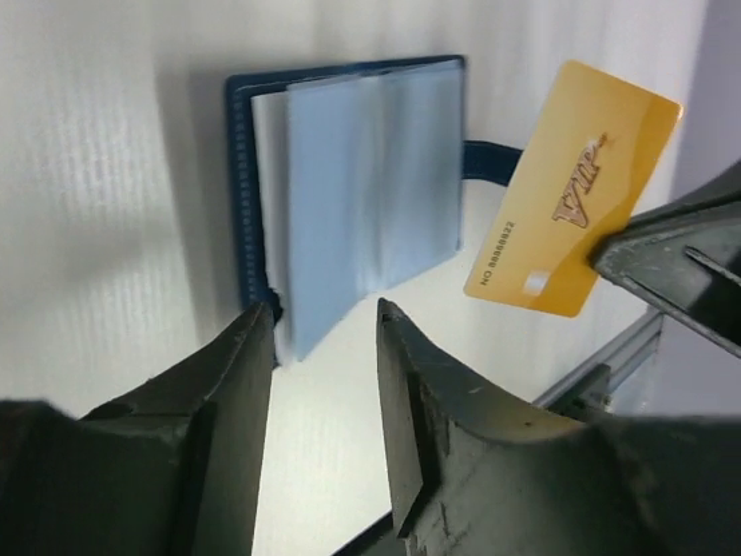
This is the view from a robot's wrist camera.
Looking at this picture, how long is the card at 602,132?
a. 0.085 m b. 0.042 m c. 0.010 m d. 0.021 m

a. 0.085 m

